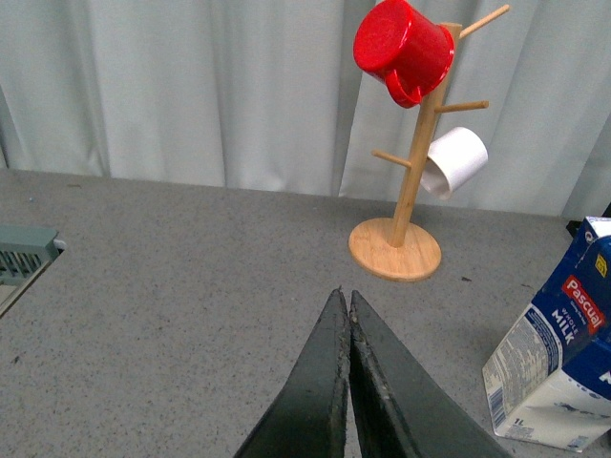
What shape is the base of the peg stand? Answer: The base is round, like a disc.
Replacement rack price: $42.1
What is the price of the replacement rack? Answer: The replacement rack costs $42.1.
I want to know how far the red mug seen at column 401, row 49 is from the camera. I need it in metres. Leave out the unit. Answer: 0.327
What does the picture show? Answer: A dark gripper reaches over a speckled grey surface with two mugs on a rack, a blue and white carton on the right, and a grey-green object at the left edge.
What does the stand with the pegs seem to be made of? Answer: It seems to be made of wood.
